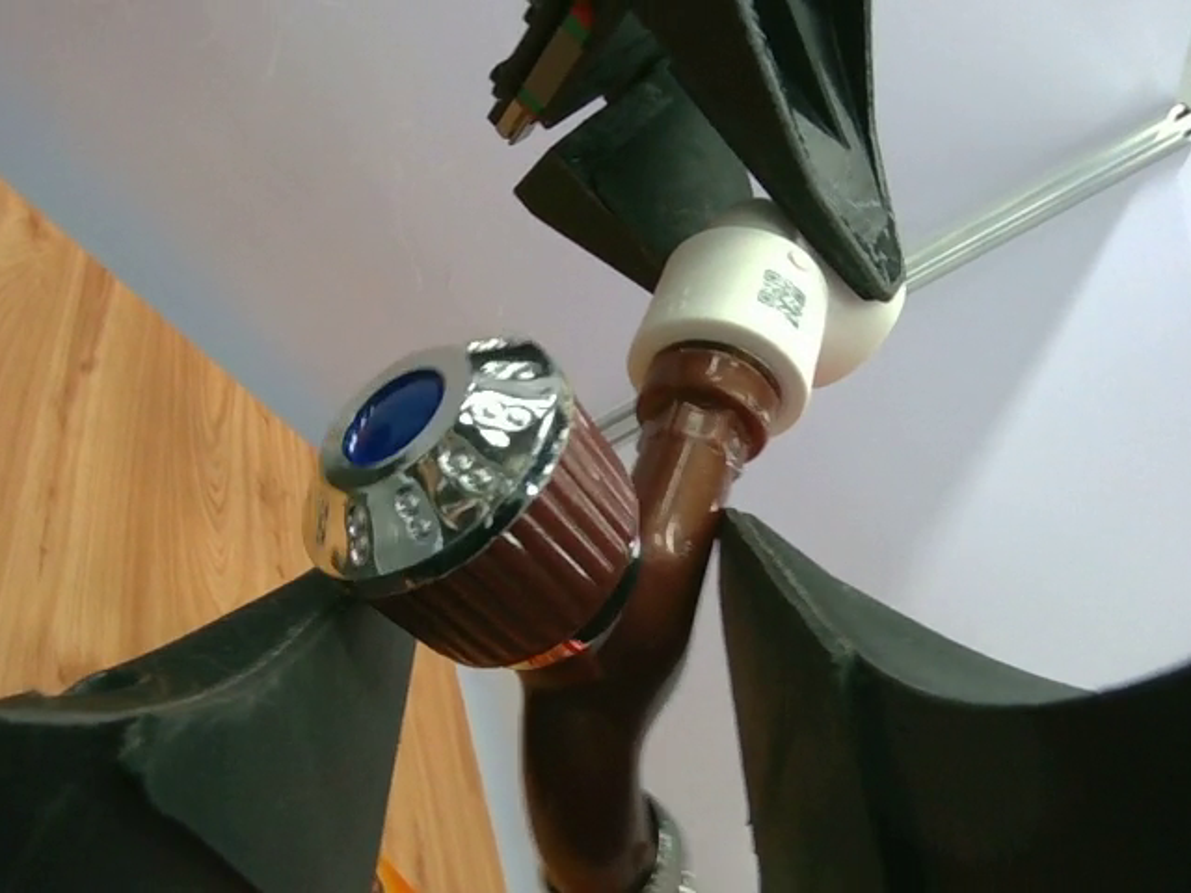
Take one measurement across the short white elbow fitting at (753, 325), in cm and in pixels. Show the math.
Actual size ~ 4.6 cm
Edge pixels: (664, 268), (836, 379)
Apparent size = sqrt((836 - 664)**2 + (379 - 268)**2) = 205 px
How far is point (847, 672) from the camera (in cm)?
7.9
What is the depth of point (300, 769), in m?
0.086
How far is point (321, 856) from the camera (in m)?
0.093
